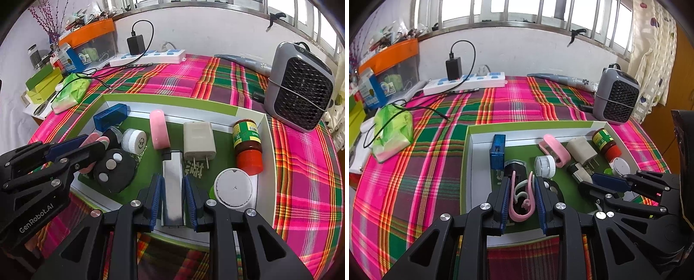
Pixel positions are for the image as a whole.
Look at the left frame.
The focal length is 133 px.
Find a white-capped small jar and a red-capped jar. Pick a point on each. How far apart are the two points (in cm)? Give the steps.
White-capped small jar: pixel (134, 140), depth ~ 13.1 cm
Red-capped jar: pixel (247, 144), depth ~ 11.2 cm
Difference across the image ~ 11.1 cm
Depth difference = 13.1 - 11.2 = 1.9 cm
Straight-line distance = sqrt(difference across the image**2 + depth difference**2) = sqrt(11.1**2 + 1.9**2) = 11.3 cm
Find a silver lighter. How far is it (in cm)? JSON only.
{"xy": [172, 193], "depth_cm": 11.2}
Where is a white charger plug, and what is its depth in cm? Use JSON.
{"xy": [198, 140], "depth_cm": 13.1}
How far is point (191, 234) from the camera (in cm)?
9.8
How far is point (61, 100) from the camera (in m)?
0.22
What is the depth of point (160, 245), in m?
0.09
